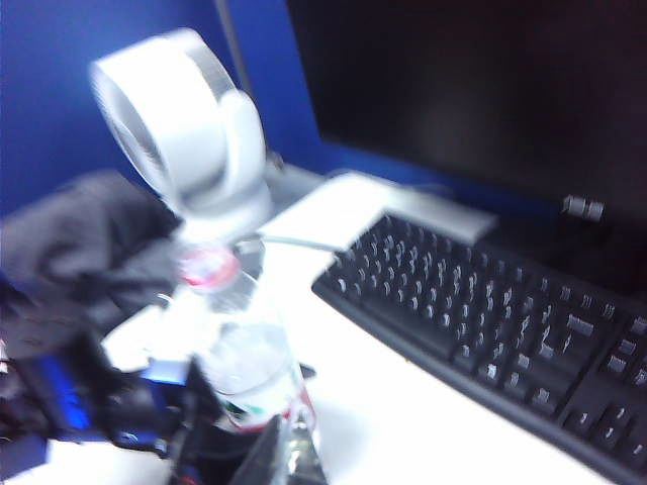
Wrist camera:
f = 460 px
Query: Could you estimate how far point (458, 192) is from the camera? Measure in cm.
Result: 64.5 cm
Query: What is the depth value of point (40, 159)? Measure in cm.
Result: 68.5 cm
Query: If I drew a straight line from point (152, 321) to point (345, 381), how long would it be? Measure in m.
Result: 0.262 m
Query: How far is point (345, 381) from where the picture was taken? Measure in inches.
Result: 17.9 in
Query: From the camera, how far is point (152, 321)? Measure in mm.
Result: 566 mm
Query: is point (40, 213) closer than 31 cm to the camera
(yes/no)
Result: No
